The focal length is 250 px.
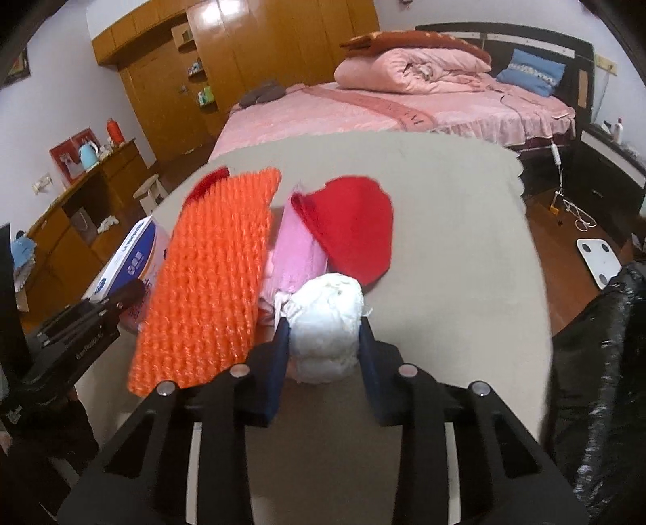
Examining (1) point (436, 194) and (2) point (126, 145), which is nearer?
(1) point (436, 194)

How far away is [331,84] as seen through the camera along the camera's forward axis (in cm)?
151.5

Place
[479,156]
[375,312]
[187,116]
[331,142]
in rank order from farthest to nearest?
[187,116]
[331,142]
[479,156]
[375,312]

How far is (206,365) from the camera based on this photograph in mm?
96

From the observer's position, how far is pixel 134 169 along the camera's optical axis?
66.21 inches

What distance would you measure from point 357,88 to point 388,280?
51.83 inches

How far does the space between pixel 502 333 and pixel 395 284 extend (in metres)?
0.084

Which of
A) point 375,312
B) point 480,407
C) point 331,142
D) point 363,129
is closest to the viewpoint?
point 480,407

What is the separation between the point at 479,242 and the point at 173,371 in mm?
227

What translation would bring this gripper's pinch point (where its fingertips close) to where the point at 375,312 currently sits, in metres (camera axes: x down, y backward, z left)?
(-0.006, -0.027, -0.032)

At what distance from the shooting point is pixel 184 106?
2524 mm

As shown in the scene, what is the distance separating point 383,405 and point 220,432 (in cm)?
4.7

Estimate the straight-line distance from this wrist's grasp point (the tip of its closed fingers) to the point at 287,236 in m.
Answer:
0.064

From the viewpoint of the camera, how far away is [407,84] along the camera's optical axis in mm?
779

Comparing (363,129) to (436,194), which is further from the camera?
(363,129)

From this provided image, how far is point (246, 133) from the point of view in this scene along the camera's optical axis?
80.2 cm

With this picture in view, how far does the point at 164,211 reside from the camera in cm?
35.8

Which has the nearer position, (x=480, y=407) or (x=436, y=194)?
(x=480, y=407)

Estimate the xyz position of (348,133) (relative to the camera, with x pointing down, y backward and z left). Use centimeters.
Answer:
(-21.9, -37.0, -4.1)

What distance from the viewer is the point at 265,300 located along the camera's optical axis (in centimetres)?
13.1

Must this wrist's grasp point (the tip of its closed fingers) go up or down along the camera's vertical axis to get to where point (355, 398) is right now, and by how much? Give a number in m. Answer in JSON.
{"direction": "down", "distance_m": 0.037}

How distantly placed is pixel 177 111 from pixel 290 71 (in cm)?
167.6

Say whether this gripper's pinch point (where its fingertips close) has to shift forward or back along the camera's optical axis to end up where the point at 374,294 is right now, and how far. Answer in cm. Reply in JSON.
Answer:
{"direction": "forward", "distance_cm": 3.6}

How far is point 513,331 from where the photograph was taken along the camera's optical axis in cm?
12.1

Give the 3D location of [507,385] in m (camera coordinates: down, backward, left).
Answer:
(0.069, -0.100, -0.105)

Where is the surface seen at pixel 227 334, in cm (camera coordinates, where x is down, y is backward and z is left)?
(3.3, -10.8, 4.6)

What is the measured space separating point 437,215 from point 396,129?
555mm
